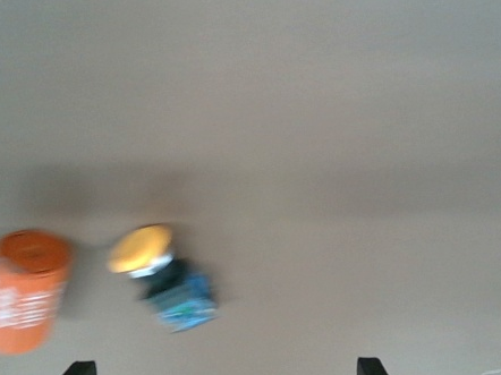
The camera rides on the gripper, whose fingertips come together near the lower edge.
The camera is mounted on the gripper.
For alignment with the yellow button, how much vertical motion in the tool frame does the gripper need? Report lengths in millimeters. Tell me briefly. Go 22 mm up.
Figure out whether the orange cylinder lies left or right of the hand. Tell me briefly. Left, no doubt.
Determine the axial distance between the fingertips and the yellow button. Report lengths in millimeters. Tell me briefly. Approximately 132 mm.
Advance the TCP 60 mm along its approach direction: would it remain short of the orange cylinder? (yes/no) yes
